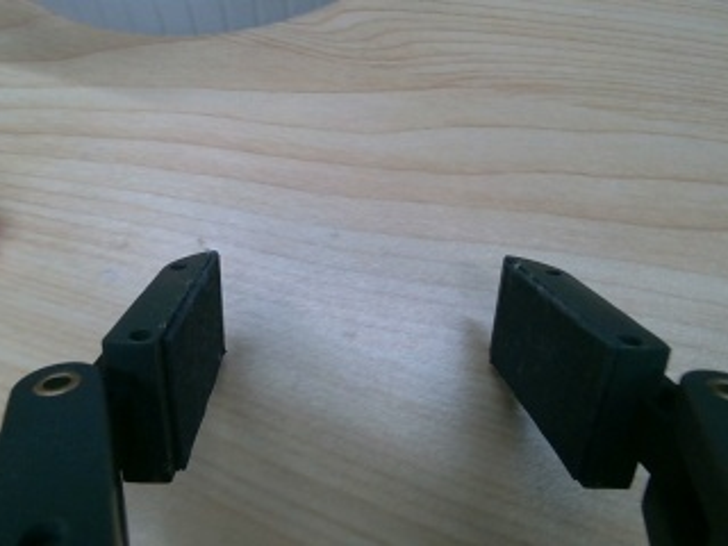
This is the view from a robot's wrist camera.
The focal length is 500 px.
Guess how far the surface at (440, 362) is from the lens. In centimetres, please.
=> 11.0
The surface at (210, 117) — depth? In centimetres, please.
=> 14.0
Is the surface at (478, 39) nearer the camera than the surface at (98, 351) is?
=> no
